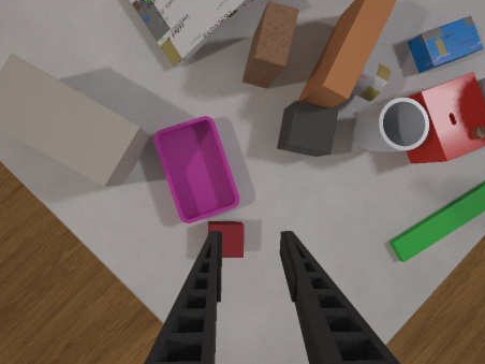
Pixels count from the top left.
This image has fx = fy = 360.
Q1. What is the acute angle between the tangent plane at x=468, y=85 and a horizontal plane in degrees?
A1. 0

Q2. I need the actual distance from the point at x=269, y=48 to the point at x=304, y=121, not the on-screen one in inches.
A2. 3.1

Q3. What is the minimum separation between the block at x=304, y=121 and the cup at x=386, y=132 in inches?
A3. 1.2

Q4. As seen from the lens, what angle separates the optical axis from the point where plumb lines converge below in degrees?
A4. 8

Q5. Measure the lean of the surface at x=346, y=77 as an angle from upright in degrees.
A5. 90

